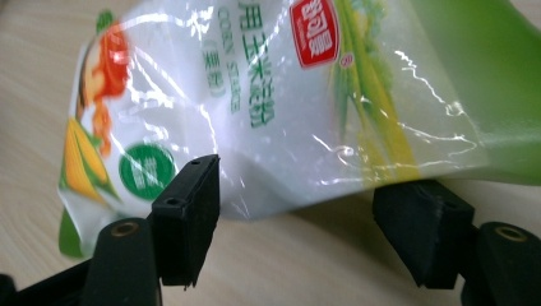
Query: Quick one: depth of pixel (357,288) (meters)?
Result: 0.113 meters or so.
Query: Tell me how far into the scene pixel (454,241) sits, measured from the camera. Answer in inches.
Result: About 2.6 inches.
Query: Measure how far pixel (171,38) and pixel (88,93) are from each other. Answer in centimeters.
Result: 4.7 centimeters or so.
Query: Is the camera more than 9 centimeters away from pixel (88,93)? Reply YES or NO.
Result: YES
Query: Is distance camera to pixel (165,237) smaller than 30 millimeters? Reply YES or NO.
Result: NO
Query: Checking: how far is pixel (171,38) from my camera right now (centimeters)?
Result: It's 11.9 centimeters away.
